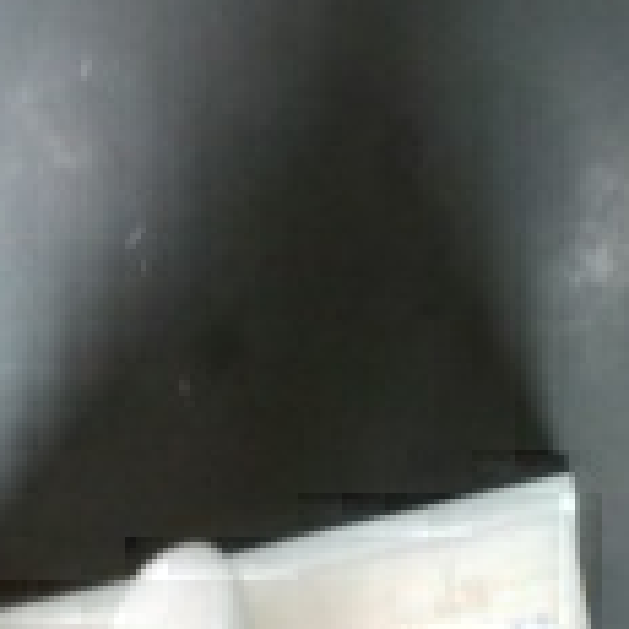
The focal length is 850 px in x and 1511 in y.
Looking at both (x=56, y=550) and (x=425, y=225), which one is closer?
(x=425, y=225)

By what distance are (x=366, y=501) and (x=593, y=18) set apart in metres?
0.058

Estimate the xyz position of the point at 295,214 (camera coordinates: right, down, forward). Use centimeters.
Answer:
(-0.3, -0.8, 13.0)

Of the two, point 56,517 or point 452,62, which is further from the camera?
point 56,517

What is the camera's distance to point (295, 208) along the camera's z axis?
12.9 centimetres

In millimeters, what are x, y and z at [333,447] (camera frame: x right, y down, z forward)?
(3, 12, 142)

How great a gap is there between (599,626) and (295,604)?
5.5 cm

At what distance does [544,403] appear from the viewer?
0.447 feet

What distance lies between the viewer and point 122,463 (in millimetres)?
146

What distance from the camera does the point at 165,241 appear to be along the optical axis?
0.133m

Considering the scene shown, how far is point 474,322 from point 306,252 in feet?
0.089

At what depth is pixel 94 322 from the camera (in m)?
0.138

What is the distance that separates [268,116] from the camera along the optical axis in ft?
0.412

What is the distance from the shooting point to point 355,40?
12.1 cm

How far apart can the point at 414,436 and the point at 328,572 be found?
0.062 ft

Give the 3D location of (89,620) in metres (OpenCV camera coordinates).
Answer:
(-0.038, 0.029, 0.153)

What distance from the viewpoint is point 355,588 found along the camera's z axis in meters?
0.139

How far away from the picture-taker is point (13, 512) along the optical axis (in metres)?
0.150

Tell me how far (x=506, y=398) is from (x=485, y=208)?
20mm

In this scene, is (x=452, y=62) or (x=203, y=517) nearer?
(x=452, y=62)
